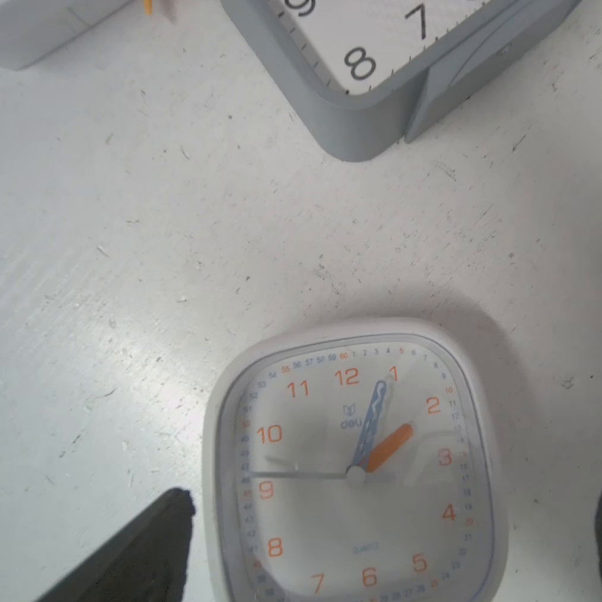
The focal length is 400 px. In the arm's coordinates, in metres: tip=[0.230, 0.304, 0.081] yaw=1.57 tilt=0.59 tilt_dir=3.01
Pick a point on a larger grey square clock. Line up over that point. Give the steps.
Larger grey square clock: at (388, 5)
Going straight down, the gripper lands at: (346, 454)
Error right in the image ≈ 0.010 m
Error up in the image ≈ 0.129 m
Image right, in the arm's axes = (cos(yaw), sin(yaw)) = (cos(1.57), sin(1.57)) = (0.001, 1.000)
Image up, in the arm's axes = (-sin(yaw), cos(yaw)) = (-1.000, 0.001)
Move = error right × image right + error up × image up = 0.010 × (0.001, 1.000) + 0.129 × (-1.000, 0.001) = (-0.129, 0.010) m
Goal = tip + move = (0.230, 0.304) + (-0.129, 0.010) = (0.101, 0.314) m
Length of the move = √((-0.129)² + 0.010²) = 0.129 m
Lined up to begin with (within 0.02 m)? 0.129 ≥ 0.02, so no
